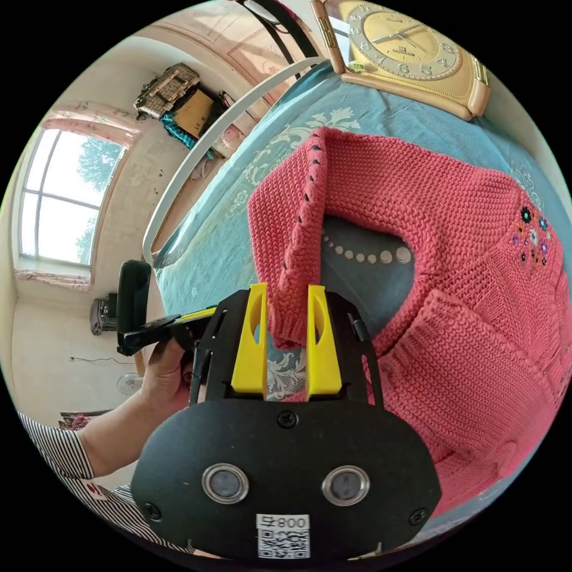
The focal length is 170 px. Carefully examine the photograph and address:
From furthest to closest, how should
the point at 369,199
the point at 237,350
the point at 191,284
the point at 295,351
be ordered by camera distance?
the point at 191,284
the point at 295,351
the point at 369,199
the point at 237,350

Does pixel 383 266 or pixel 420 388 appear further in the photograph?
pixel 383 266

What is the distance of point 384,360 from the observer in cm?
12.9

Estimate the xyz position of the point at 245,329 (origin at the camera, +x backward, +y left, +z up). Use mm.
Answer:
(-82, 22, -20)

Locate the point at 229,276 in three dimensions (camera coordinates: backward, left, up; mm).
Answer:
(-277, 103, 23)

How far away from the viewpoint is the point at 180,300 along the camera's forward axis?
1.171 ft

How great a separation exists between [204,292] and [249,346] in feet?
0.911

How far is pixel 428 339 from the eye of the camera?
0.368 ft

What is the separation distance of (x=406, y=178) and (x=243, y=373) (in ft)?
0.720

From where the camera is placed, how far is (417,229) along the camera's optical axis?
4.73 inches

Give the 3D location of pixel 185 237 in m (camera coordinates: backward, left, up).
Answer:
(-0.374, 0.268, 0.137)

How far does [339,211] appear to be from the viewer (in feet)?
0.541

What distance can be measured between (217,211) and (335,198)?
10.49 inches

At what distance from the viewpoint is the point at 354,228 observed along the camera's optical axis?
179 millimetres

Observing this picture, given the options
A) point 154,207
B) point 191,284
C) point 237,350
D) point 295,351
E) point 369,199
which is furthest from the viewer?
point 154,207

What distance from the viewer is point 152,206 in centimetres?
169.3

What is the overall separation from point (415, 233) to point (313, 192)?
0.105 meters

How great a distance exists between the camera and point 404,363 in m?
0.121

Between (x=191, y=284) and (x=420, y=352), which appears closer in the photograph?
(x=420, y=352)

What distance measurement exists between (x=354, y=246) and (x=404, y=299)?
3.14 inches

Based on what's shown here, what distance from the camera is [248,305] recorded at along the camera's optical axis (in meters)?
0.095

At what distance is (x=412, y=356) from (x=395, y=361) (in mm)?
16

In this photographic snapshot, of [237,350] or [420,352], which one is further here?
[420,352]
